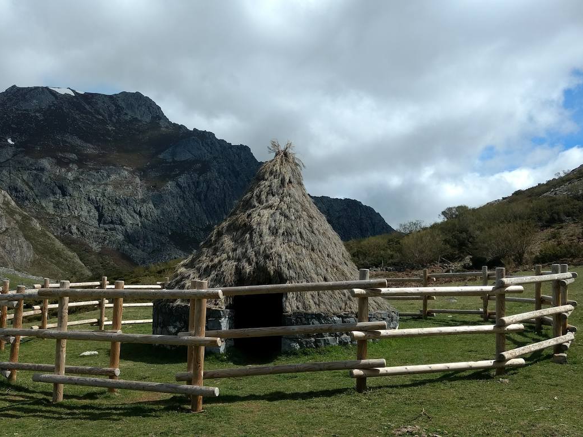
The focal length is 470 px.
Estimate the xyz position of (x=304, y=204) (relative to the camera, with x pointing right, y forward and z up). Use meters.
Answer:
(0.35, 13.14, 0.39)

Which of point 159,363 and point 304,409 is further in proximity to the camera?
point 159,363

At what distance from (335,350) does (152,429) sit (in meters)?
5.47

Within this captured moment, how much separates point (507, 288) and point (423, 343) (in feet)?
11.3

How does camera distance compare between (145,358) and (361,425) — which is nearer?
(361,425)

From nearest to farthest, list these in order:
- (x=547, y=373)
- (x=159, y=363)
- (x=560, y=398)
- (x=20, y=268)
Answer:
1. (x=560, y=398)
2. (x=547, y=373)
3. (x=159, y=363)
4. (x=20, y=268)

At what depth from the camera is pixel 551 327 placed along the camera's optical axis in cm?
1095

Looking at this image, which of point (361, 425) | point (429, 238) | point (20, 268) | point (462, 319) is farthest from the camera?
point (20, 268)

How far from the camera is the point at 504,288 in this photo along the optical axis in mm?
7651

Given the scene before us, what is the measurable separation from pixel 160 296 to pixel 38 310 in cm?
1027

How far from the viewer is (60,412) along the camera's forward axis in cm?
644

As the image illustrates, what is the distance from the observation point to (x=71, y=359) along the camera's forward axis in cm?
1051

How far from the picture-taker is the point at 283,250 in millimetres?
11207

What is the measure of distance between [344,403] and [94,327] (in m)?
12.3

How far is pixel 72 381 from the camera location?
665 centimetres

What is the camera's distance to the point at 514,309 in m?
14.9

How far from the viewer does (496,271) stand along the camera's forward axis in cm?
772

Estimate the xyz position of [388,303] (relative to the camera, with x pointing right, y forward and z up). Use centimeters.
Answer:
(256, 1281, -228)

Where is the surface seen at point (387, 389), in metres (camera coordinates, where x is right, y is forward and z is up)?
(1.37, 6.94, -2.48)

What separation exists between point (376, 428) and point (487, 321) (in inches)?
376

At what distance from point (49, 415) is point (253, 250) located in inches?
232

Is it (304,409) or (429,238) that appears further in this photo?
(429,238)

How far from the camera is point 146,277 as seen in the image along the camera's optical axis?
3462cm
